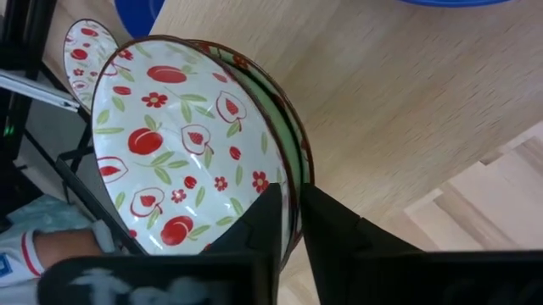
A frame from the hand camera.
Prompt: How far off is the speckled bowl at x=183, y=145 from whoever took this picture?
Response: It's 6.2 inches away.

Prompt: The speckled bowl at x=183, y=145 - right of the hand or not? Yes or no?
Response: No

Prompt: Give the up/down error between the gripper's forward axis and the speckled bowl at x=183, y=145, measured in the wrist camera view.
Response: Estimate: 0.2 inches up.

